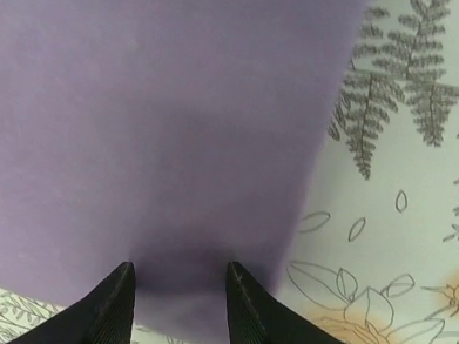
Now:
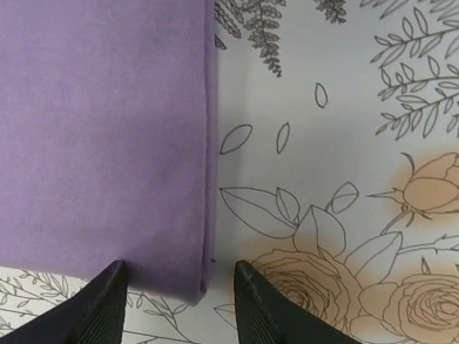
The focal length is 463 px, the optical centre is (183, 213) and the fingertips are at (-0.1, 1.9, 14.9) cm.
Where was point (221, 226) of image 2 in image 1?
[280, 289]
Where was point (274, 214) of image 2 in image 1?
[331, 289]
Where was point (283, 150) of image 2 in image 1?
[354, 239]
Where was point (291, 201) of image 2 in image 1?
[351, 281]
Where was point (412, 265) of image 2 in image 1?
out of view
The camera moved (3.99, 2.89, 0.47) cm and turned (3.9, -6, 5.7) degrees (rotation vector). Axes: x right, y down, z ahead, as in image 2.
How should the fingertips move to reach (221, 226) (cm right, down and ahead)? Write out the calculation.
In image 1: (280, 289)
Lens distortion: small
With the camera's turn undone = (280, 289) rotated by (-3.9, 6, -5.7) degrees = (343, 311)
Parallax in x = 343 - 221 = 122 px
Pixels from centre = 343 - 183 = 160 px
Depth = (focal length * move right - pixels from centre * move ahead) / parallax = (463 * 3.99 - 160 * 0.47) / 122 = (1847.37 - 75.2) / 122 = 1772.17 / 122 = 14.5 cm
Right of the camera = (x - centre x) * depth / focal length = (221 - 183) * 14.5 / 463 = 1.2 cm
Down from the camera = (y - centre y) * depth / focal length = (226 - 213) * 14.5 / 463 = 0.4 cm
From the fingertips = (right, down, depth) - fingertips = (1.2, 0.4, 14.5) - (-0.1, 1.9, 14.9) = (1.3, -1.5, -0.4) cm
If I closed now, would that point be between the fingertips? maybe
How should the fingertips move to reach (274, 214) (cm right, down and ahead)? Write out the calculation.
In image 1: (331, 289)
Lens distortion: small
With the camera's turn undone = (331, 289) rotated by (-3.9, 6, -5.7) degrees = (398, 307)
Parallax in x = 398 - 274 = 124 px
Pixels from centre = 398 - 183 = 215 px
Depth = (focal length * move right - pixels from centre * move ahead) / parallax = (463 * 3.99 - 215 * 0.47) / 124 = (1847.37 - 101.05) / 124 = 1746.32 / 124 = 14.1 cm
Right of the camera = (x - centre x) * depth / focal length = (274 - 183) * 14.1 / 463 = 2.8 cm
Down from the camera = (y - centre y) * depth / focal length = (214 - 213) * 14.1 / 463 = 0.0 cm
From the fingertips = (right, down, depth) - fingertips = (2.8, 0.0, 14.1) - (-0.1, 1.9, 14.9) = (2.9, -1.9, -0.8) cm
If I closed now, would that point be between the fingertips? no
